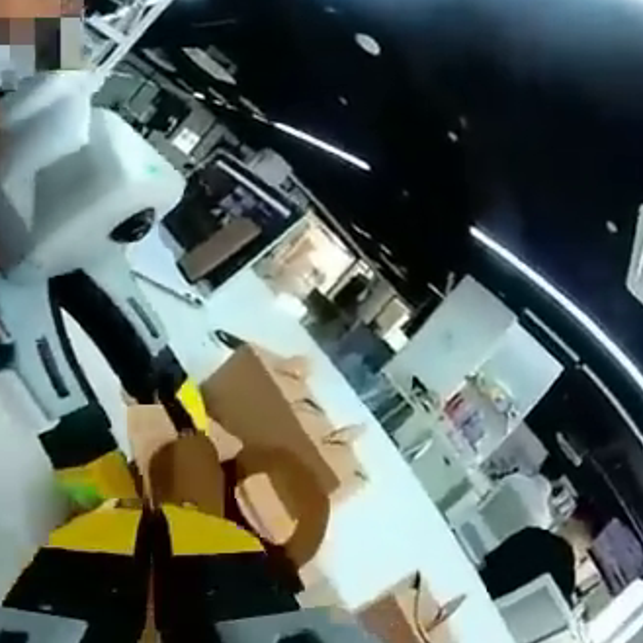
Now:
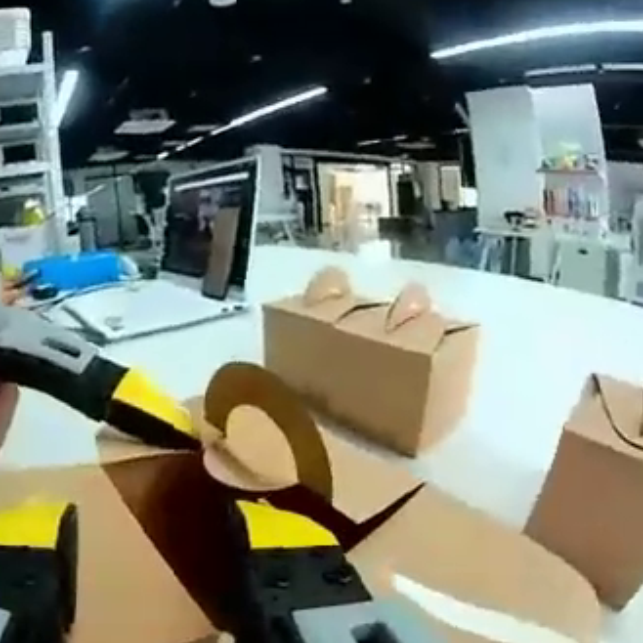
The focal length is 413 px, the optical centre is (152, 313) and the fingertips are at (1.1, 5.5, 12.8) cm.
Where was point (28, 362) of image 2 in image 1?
[113, 317]
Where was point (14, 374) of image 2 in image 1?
[84, 313]
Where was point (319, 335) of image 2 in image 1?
[272, 401]
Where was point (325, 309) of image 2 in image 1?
[286, 384]
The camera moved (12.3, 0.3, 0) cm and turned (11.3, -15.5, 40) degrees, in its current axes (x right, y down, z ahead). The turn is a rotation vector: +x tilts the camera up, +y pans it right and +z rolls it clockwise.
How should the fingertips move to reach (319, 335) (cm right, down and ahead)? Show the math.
In image 1: (272, 401)
Lens distortion: small
With the camera's turn undone = (272, 401) rotated by (-11.3, 15.5, -40) degrees = (473, 341)
Shift in x = 473 - 319 = 154 px
Pixels from centre = 473 - 152 = 321 px
Depth = (focal length × move right - pixels from centre × move ahead) / shift = (413 × 12.3 - 321 × 0) / 154 = (5079.9 - 0) / 154 = 5079.9 / 154 = 33.0 cm
Right of the camera ≈ 14.2 cm
Down from the camera ≈ 1.8 cm
Offset = (right, down, depth) - fingertips = (14.2, 1.8, 33.0) - (1.1, 5.5, 12.8) = (13.1, -3.7, 20.2) cm
Between the fingers? no
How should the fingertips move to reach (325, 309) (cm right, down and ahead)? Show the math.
In image 1: (286, 384)
Lens distortion: small
With the camera's turn undone = (286, 384) rotated by (-11.3, 15.5, -40) degrees = (471, 315)
Shift in x = 471 - 325 = 146 px
Pixels from centre = 471 - 152 = 319 px
Depth = (focal length × move right - pixels from centre × move ahead) / shift = (413 × 12.3 - 319 × 0) / 146 = (5079.9 - 0) / 146 = 5079.9 / 146 = 34.8 cm
Right of the camera ≈ 15.5 cm
Down from the camera ≈ -0.4 cm
Offset = (right, down, depth) - fingertips = (15.5, -0.4, 34.8) - (1.1, 5.5, 12.8) = (14.4, -5.9, 22.0) cm
Between the fingers? no
